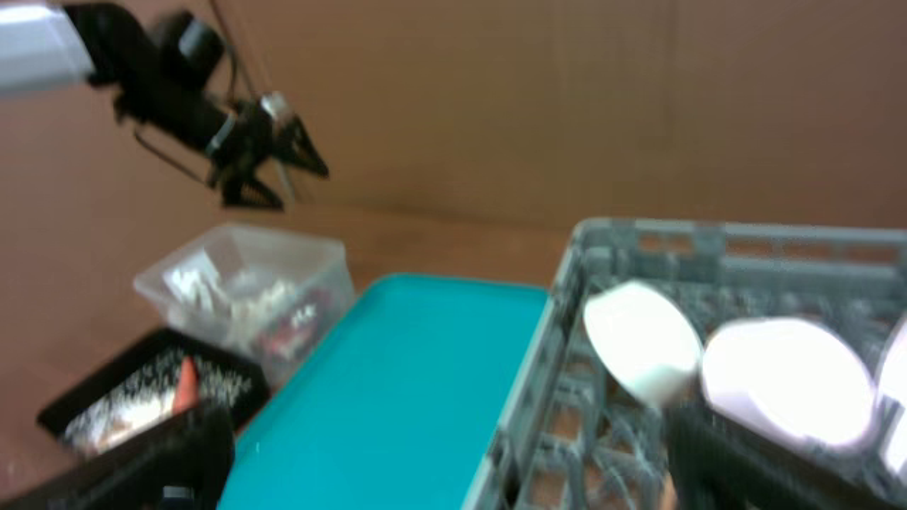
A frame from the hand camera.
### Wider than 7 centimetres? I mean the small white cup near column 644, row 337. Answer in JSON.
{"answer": true}

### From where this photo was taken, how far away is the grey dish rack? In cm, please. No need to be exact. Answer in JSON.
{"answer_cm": 49}

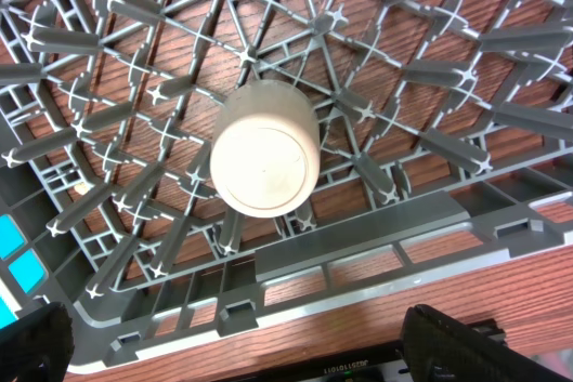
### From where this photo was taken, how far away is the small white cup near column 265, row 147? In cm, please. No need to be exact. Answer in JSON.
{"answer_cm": 17}

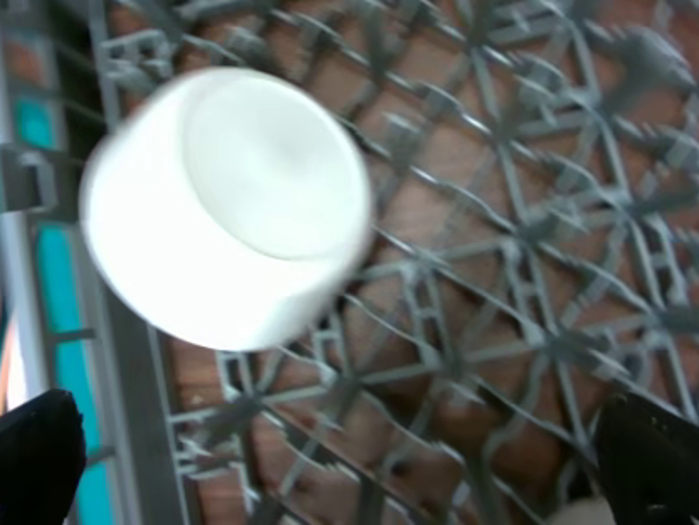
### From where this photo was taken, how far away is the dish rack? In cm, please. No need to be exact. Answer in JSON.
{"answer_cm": 28}

